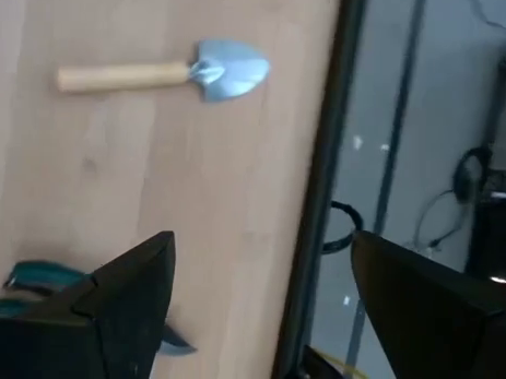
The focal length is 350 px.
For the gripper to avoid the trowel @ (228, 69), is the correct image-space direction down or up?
down
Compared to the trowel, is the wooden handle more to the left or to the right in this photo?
left
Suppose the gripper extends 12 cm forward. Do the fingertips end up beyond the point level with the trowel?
nope
